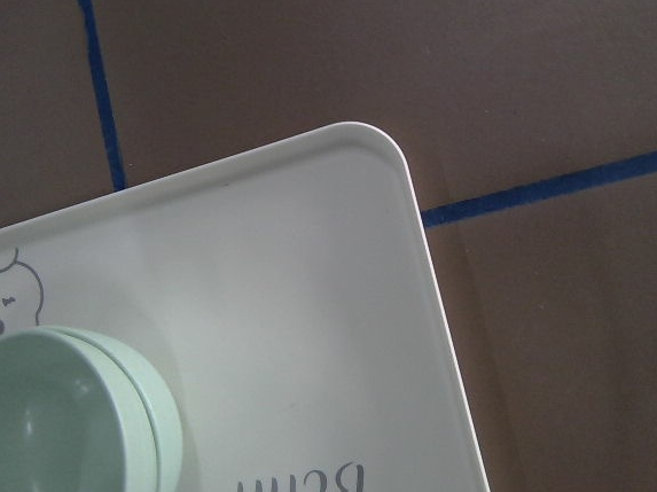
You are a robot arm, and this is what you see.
How far would I have to move to get from the spot at pixel (x=342, y=336) to the spot at pixel (x=38, y=380) in a straight line (centimeters)?
~17.5 cm
Range to the spot at pixel (x=420, y=76) (centimeters)?
~29.3 cm
i need the depth for the spot at pixel (x=623, y=365)
(in centimeters)
~26.0 cm
From the camera, how far is the spot at pixel (x=466, y=85) (centimeters)?
~28.7 cm
Depth to the spot at pixel (x=38, y=380), please. (in centimeters)
~30.3 cm
Estimate the real-world distance between the spot at pixel (x=623, y=365) and the spot at pixel (x=466, y=85). (in centimeters)
~16.4 cm
What's the distance to the spot at pixel (x=36, y=454) from the camera position (centimeters)?
~30.9 cm
Straight-line distance, the spot at pixel (x=36, y=454) to the spot at pixel (x=420, y=76) (centimeters)?
~30.9 cm
